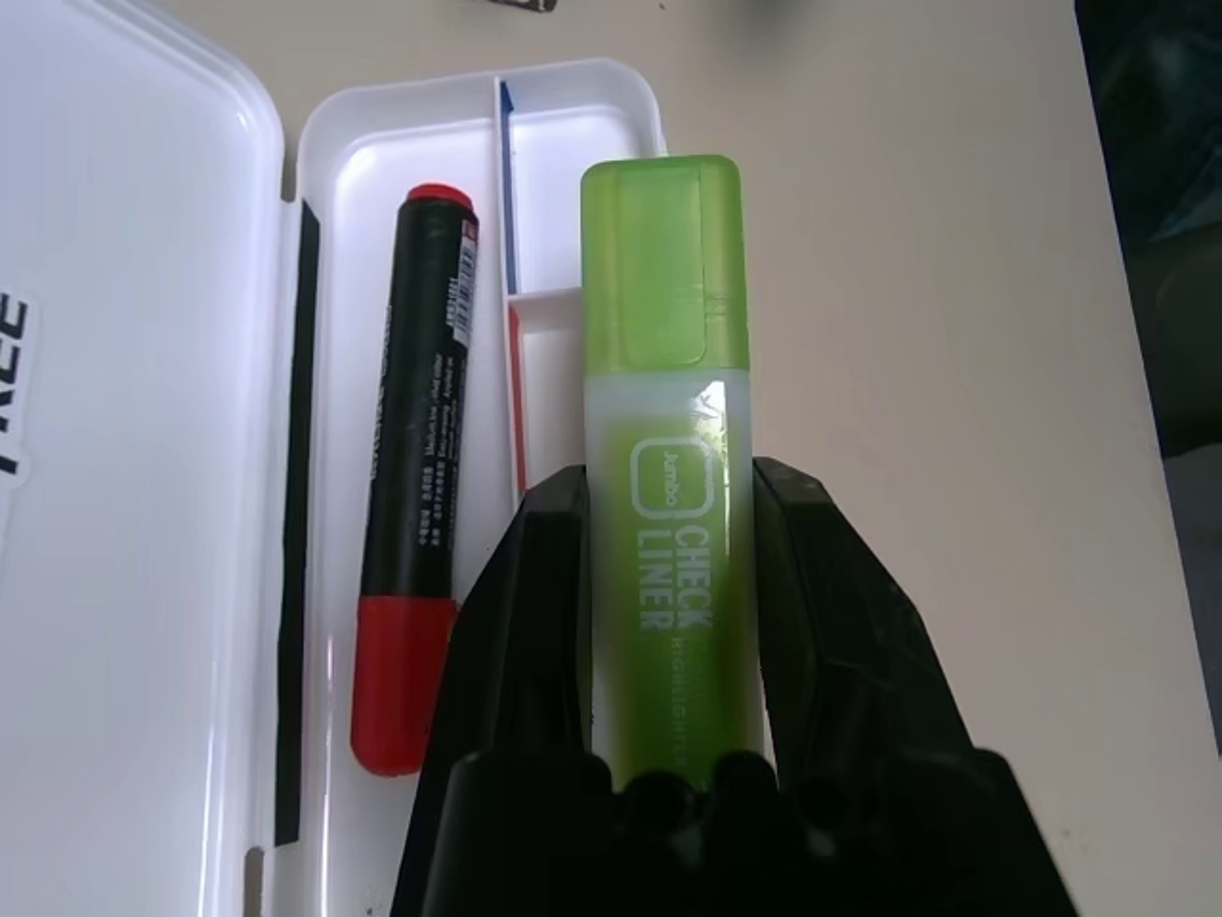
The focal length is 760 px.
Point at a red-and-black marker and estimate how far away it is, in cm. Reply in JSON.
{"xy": [405, 619], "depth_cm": 14.3}
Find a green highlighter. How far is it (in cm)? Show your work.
Pixel: (663, 266)
Opposite edges: (589, 476), (751, 470)
Size in the image = √((751 − 589)² + (476 − 470)²) = 162 px
True size ≈ 2.4 cm
Depth = focal length × true size / size in the image = 760 × 2.4 / 162 = 11.3 cm
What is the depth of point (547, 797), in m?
0.061
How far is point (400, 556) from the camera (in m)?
0.146
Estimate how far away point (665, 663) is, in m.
0.107
